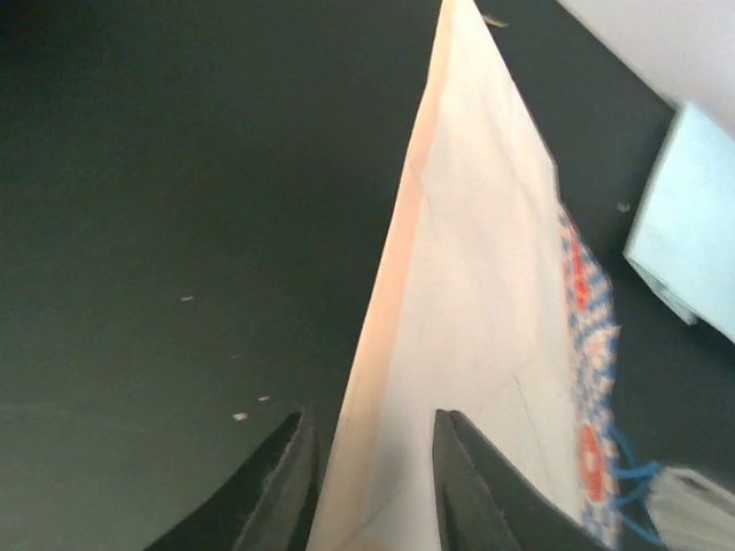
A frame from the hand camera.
**Question:** Work out how far pixel (578, 91) is from the camera's viewpoint.
(A) 21.2 cm
(B) 43.2 cm
**Answer:** (B)

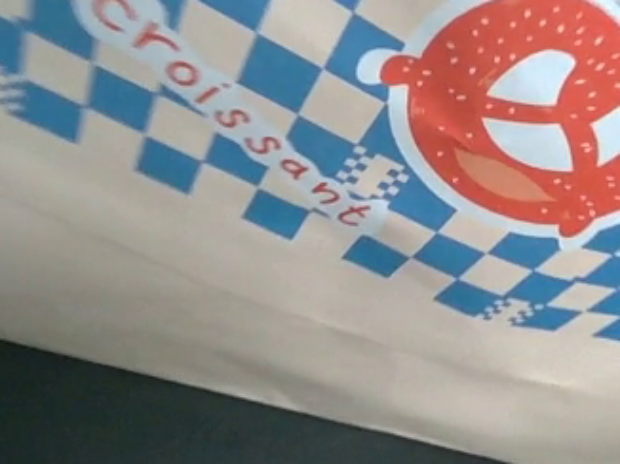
**Question:** Work out how far pixel (263, 248) is from the camera's viewpoint.
(A) 27.8 cm
(B) 10.5 cm
(C) 17.1 cm
**Answer:** (C)

